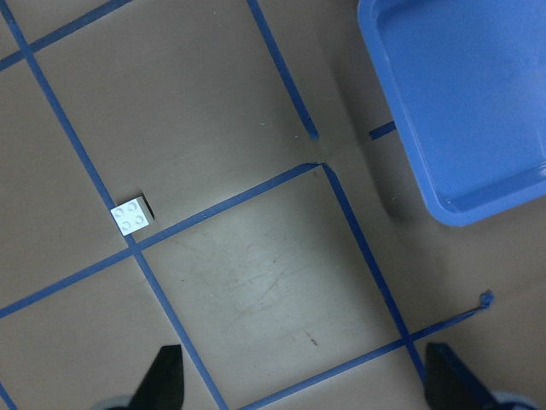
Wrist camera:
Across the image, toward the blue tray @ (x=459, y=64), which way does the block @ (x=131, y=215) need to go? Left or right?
Right
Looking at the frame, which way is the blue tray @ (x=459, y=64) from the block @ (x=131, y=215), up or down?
Up
